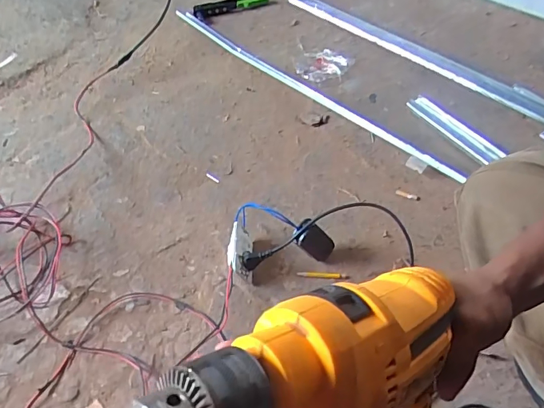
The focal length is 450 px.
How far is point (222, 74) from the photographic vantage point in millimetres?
1282

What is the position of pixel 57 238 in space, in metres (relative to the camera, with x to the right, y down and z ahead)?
(-0.420, 0.067, 0.887)

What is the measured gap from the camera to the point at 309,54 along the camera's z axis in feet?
4.275

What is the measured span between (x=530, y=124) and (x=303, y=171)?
1.877ft

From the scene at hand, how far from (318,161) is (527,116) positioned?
0.533m

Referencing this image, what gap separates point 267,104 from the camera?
118.1 centimetres

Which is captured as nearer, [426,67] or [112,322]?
[112,322]

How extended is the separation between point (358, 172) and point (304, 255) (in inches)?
10.26

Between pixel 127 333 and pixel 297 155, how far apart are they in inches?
21.44

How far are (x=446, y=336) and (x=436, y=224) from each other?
656 mm

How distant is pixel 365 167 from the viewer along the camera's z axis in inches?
40.19

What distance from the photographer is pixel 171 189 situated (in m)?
1.011

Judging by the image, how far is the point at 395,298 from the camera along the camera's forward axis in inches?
11.02

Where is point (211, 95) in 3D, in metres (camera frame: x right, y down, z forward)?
(-0.163, -0.294, 1.229)

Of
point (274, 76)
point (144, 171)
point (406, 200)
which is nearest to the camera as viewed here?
point (406, 200)

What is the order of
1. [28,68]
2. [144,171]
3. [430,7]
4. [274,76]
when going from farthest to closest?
[430,7], [28,68], [274,76], [144,171]

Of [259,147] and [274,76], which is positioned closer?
[259,147]

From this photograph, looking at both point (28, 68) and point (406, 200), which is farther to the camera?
point (28, 68)

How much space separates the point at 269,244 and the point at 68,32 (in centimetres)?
108.2

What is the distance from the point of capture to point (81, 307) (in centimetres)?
82.9

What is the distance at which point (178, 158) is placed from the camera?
1.074 meters

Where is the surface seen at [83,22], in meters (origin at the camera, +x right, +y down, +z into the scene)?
(-0.634, -0.611, 1.526)

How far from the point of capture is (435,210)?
3.074 ft
